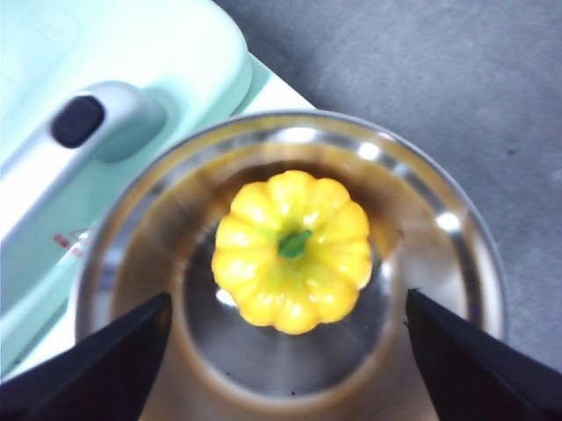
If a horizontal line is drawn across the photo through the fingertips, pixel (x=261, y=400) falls below it.
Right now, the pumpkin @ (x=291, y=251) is 2.0 inches from the gripper tips.
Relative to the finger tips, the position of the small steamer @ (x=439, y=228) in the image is higher.
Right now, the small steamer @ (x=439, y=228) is 2.6 inches from the gripper tips.
